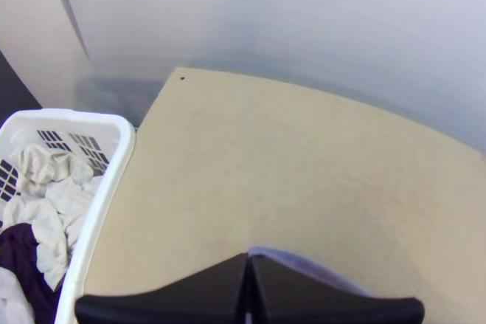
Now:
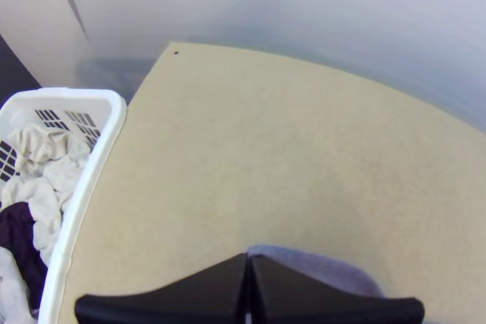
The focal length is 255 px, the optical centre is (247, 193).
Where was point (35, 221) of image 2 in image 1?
[38, 243]
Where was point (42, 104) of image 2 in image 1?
[45, 125]
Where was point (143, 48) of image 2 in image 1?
[146, 69]
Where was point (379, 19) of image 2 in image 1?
[373, 41]
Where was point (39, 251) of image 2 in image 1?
[43, 273]
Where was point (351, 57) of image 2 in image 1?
[347, 78]
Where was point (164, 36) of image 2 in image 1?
[165, 59]
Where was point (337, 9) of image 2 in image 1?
[333, 32]
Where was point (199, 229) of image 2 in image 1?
[212, 250]
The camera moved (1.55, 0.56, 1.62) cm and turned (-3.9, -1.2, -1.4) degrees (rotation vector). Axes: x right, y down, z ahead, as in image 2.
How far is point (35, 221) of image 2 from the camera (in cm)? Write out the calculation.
In image 1: (38, 243)
Lens distortion: too large to triangulate
Depth ~ 36.9 cm
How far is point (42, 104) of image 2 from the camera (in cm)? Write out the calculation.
In image 1: (45, 125)
Lens distortion: too large to triangulate
Depth ~ 34.8 cm
